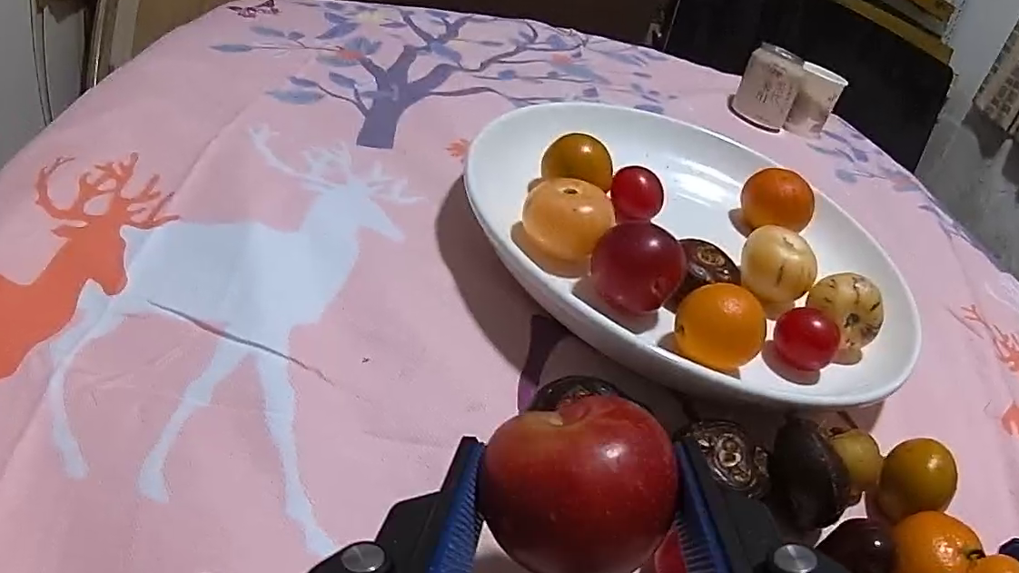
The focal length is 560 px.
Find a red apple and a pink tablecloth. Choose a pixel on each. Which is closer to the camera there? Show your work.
Red apple: at (582, 488), depth ≈ 9.7 cm
Pink tablecloth: at (240, 409), depth ≈ 15.6 cm
Compare the depths: 9.7 < 15.6
Closer: red apple
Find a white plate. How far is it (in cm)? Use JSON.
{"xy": [894, 368], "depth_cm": 23.7}
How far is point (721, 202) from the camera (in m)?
0.363
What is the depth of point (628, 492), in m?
0.099
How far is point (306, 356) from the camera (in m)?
0.183
